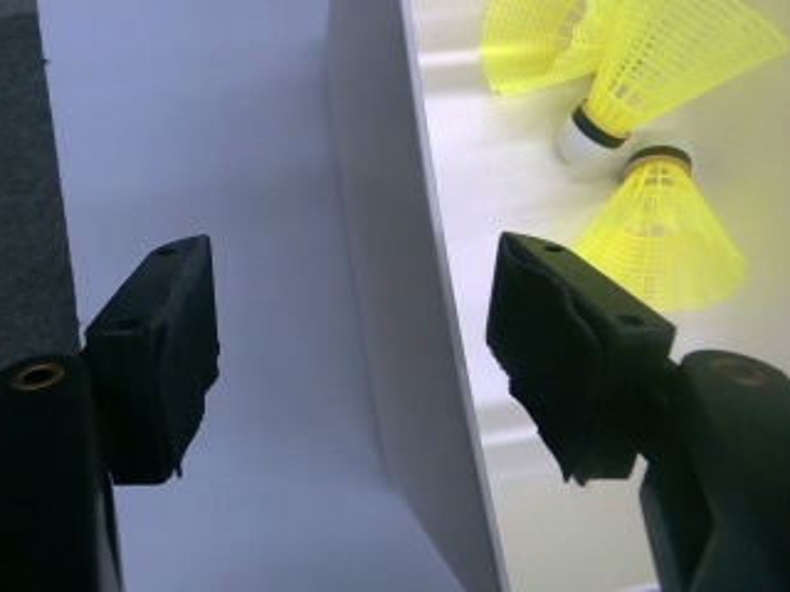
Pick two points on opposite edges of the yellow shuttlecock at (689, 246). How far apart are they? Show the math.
Physical span ≈ 6.0 cm
Edge pixels: (615, 192), (739, 282)
Span in the image = sqrt((739 - 615)^2 + (282 - 192)^2) = 153 px
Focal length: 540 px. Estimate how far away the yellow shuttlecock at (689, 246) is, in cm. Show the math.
Depth = focal length * physical span / span in the image = 540 * 6.0 / 153 = 21.2 cm
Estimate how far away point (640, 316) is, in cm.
7.8
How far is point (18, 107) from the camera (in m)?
0.903
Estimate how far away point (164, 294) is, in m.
0.085
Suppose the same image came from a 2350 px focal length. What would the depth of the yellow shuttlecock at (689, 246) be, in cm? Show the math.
Depth = focal length * physical span / span in the image = 2350 * 6.0 / 153 = 92.2 cm
